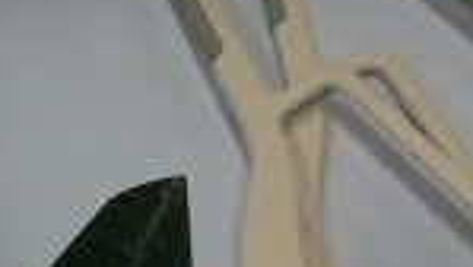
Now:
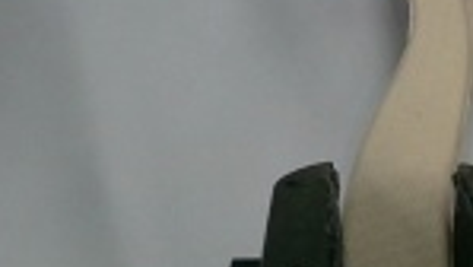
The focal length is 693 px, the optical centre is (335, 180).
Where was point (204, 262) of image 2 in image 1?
out of view
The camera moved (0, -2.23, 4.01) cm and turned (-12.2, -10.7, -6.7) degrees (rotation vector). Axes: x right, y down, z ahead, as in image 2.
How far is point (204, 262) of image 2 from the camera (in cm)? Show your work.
Match in image 1: out of view, so can't triangulate
Depth ≈ 14.4 cm
